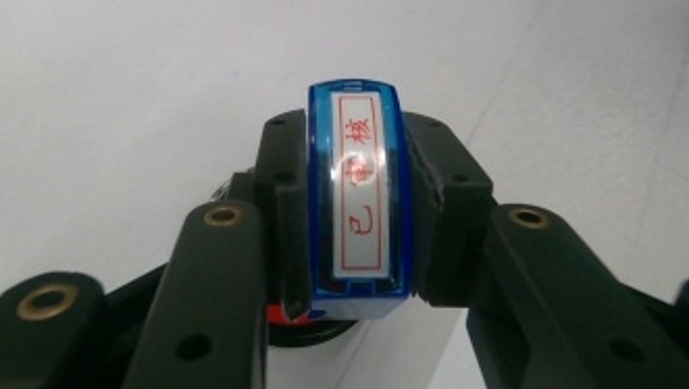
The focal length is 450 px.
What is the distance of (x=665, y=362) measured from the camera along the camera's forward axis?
0.163 ft

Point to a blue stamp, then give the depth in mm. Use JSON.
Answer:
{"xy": [359, 152], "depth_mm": 81}

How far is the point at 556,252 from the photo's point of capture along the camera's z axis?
0.067m

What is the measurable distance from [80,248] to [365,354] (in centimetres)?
10.9

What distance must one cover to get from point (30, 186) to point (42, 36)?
0.232ft

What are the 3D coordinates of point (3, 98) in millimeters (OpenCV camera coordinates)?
(-134, -38, 169)

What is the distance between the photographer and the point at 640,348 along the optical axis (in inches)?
2.01

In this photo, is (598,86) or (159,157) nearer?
(159,157)

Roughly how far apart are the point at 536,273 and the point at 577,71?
23.4 cm

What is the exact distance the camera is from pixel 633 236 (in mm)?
219

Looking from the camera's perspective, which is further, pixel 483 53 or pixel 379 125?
pixel 483 53

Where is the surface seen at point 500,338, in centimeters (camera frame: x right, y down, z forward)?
(2.5, 2.3, 7.4)

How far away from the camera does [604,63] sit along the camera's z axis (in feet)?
0.872

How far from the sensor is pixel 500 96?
0.769ft

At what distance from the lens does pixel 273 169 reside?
80 mm

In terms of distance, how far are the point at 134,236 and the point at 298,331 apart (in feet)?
0.228

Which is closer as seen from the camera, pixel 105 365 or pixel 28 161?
pixel 105 365

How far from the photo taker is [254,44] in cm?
21.0
